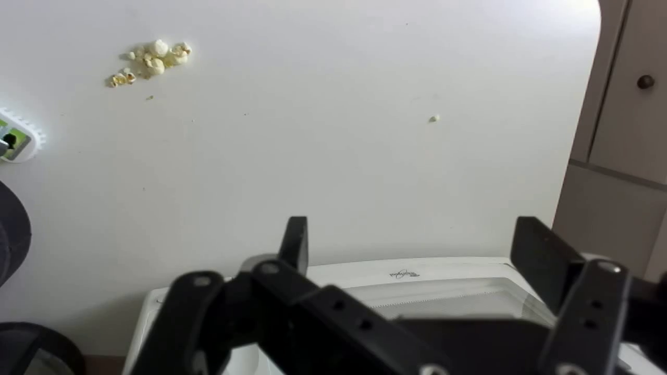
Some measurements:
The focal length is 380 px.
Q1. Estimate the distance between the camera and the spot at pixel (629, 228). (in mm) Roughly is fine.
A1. Approximately 833 millimetres.

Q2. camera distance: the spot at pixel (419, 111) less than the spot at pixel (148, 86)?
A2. nope

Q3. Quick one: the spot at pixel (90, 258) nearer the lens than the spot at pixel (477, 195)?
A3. yep

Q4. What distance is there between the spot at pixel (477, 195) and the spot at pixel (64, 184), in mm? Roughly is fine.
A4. Around 522 millimetres, point to point.

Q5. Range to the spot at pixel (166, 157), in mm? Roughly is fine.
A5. That's 424 millimetres.

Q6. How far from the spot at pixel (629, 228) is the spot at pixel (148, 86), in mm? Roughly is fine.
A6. Roughly 960 millimetres.

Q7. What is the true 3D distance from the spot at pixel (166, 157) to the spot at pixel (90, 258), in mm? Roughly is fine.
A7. Roughly 145 millimetres in a straight line.

